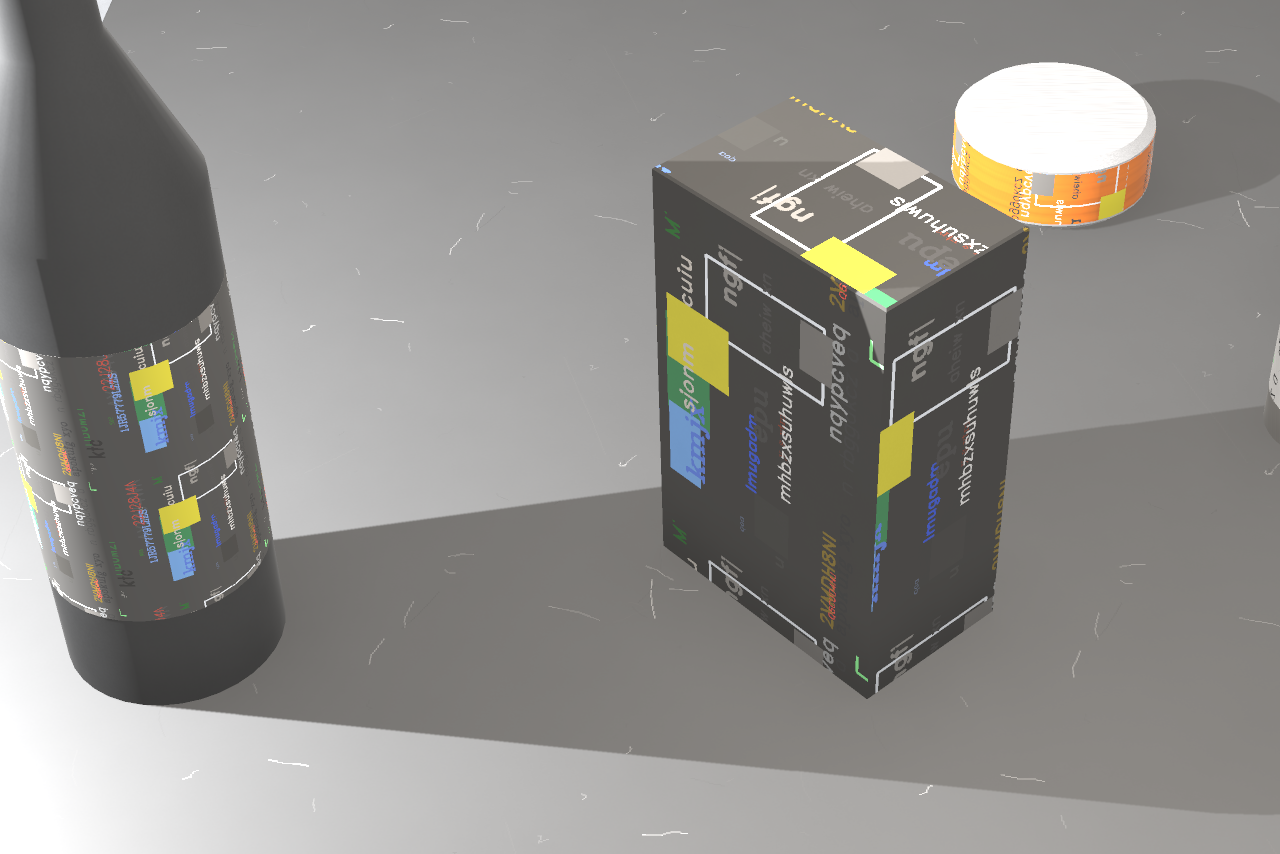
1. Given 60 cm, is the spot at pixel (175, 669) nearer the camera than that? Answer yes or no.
no
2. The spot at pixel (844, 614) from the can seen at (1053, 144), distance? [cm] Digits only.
29.2
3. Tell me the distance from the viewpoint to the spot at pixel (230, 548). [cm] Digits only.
75.9
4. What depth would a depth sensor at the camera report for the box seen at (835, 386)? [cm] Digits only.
70.9
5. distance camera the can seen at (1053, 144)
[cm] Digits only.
96.9
